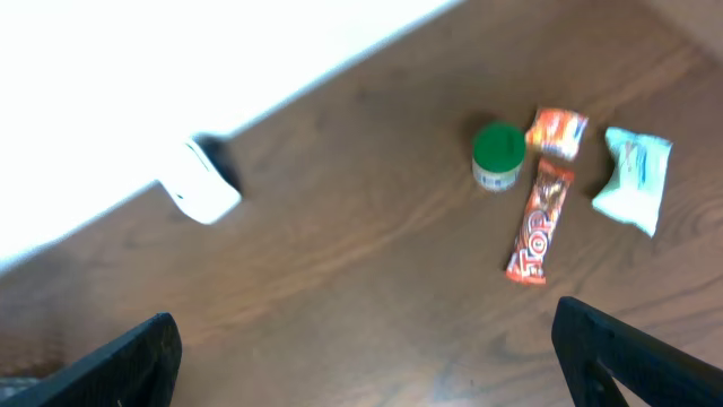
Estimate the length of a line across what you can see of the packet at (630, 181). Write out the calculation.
True size ≈ 12.1 cm
Endpoints: (623, 222), (639, 135)
Size in pixels = √((639 − 623)² + (222 − 135)²) = 88 px
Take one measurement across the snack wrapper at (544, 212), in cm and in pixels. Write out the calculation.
True size ≈ 17.3 cm
Endpoints: (523, 282), (559, 167)
Size in pixels = √((559 − 523)² + (282 − 167)²) = 121 px
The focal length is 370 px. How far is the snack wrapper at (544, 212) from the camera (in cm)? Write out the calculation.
Depth = focal length × true size ÷ size in pixels = 370 × 17.3 ÷ 121 = 52.9 cm
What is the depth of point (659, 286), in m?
0.448
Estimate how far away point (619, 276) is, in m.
0.463
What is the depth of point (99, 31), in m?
0.482
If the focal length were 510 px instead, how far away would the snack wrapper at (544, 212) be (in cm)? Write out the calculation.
Depth = focal length × true size ÷ size in pixels = 510 × 17.3 ÷ 121 = 72.9 cm
